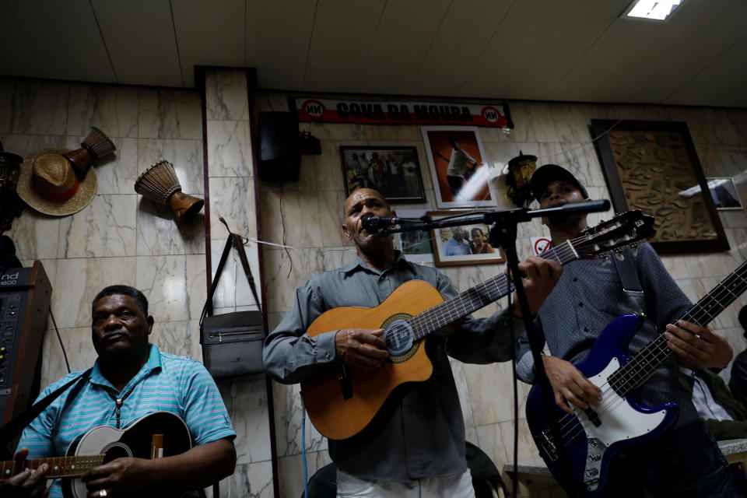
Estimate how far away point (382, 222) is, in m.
1.67
